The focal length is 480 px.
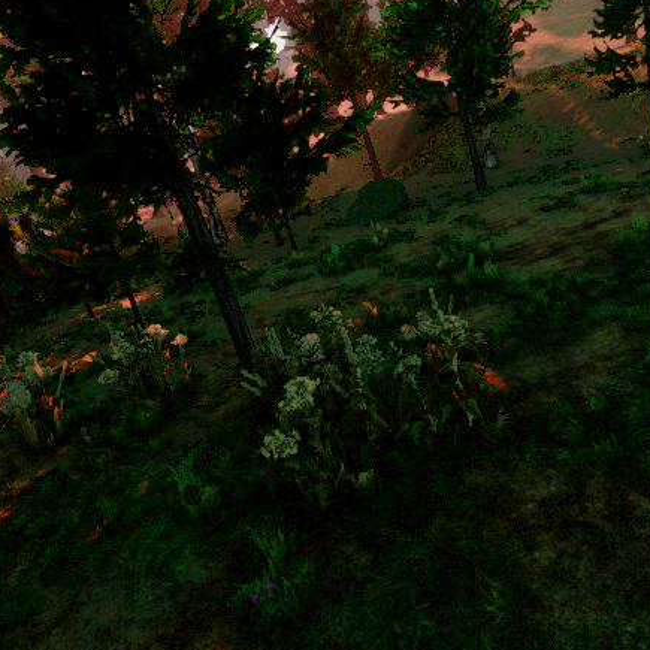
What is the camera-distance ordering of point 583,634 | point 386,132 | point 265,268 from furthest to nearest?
point 386,132 → point 265,268 → point 583,634

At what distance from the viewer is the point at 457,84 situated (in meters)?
14.9

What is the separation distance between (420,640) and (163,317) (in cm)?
994

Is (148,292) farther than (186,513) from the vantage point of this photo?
Yes

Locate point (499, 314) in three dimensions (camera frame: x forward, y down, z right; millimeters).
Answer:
(6107, -172, 2248)

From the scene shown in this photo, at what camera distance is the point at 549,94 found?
24648 mm

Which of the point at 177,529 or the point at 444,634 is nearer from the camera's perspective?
the point at 444,634

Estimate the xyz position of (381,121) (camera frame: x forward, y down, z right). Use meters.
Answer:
(36.19, -16.20, 4.52)

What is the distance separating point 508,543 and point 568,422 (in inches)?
43.5

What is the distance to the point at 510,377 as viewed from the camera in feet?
15.0

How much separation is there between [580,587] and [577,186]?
493 inches

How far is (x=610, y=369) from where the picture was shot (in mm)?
4112

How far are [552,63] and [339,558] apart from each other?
43347 mm

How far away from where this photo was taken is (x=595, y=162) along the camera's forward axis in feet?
50.4

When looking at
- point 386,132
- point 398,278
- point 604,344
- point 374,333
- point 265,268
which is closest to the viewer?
point 604,344

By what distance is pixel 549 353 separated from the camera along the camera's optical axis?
4745 mm

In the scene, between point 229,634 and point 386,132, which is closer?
point 229,634

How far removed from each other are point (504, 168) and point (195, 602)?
22163mm

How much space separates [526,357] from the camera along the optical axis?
4820 millimetres

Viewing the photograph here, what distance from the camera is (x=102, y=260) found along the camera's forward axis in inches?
181

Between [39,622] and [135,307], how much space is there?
7462mm

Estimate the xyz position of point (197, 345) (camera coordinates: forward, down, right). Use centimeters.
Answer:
(882, 32, -230)

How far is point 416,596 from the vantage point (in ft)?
8.69
